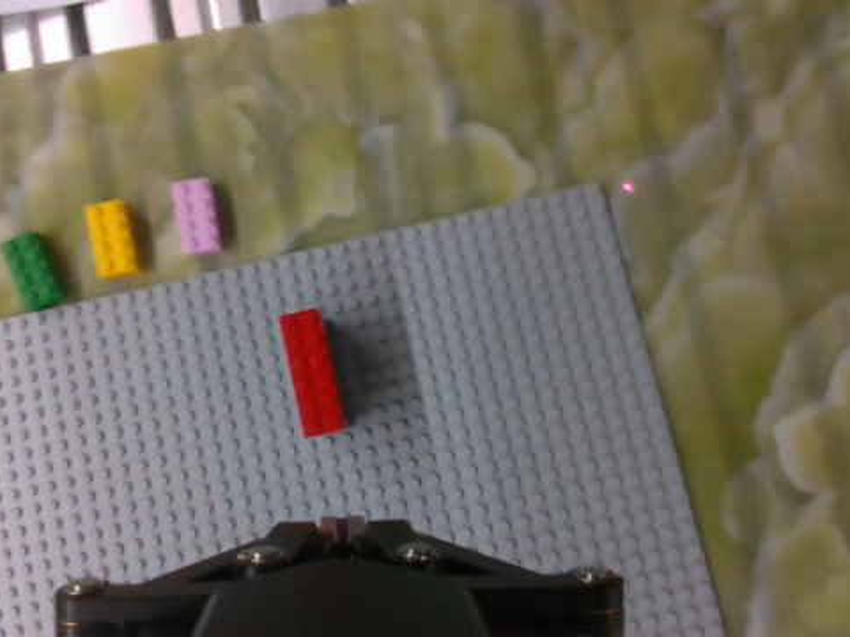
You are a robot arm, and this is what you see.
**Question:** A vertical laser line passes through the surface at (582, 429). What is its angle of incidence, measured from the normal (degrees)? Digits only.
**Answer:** 0

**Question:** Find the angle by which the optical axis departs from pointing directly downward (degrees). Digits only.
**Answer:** 7

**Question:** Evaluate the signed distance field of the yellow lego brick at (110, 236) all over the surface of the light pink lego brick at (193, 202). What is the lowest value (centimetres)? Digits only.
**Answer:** 1.9

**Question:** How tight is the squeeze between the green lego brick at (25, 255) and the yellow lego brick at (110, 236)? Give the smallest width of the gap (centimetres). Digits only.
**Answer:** 1.7

